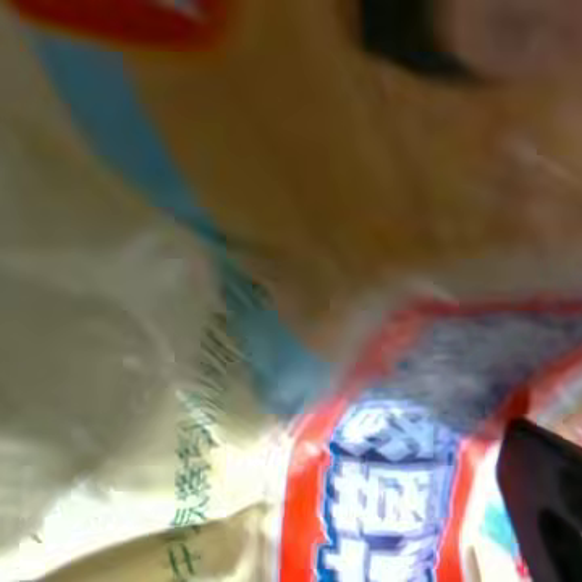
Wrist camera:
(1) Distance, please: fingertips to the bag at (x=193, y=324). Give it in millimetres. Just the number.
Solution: 32
